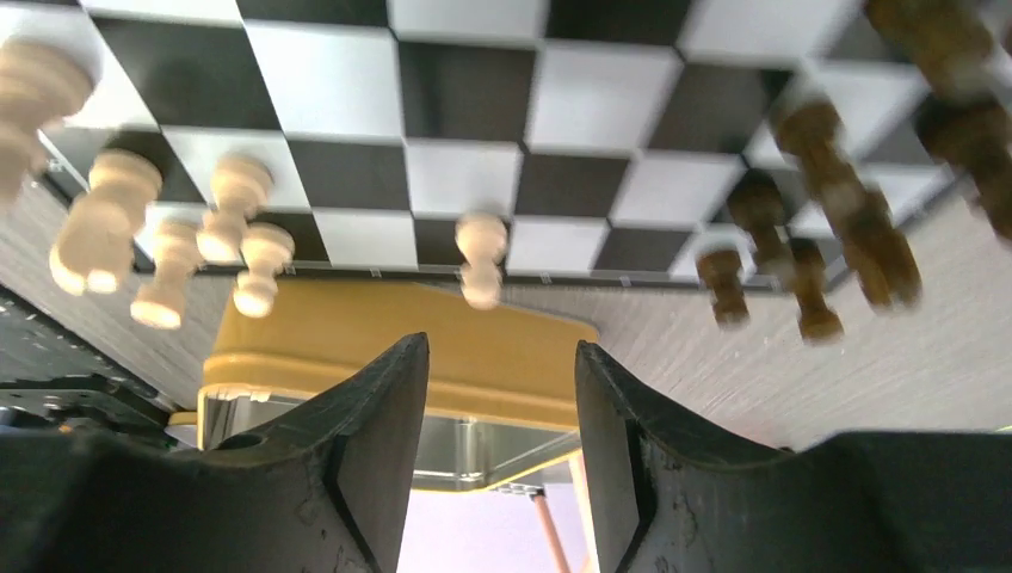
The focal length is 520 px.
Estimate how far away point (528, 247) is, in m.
0.183
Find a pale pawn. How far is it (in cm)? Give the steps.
Location: (240, 179)
Opposite edges: (215, 262), (249, 159)
Size in pixels = sqrt((249 - 215)**2 + (262 - 159)**2) = 108 px
True size ~ 3.0 cm
Distance = focal length * true size / size in pixels = 520 * 3.0 / 108 = 14.4 cm
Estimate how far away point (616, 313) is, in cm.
26.3
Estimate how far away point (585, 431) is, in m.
0.123
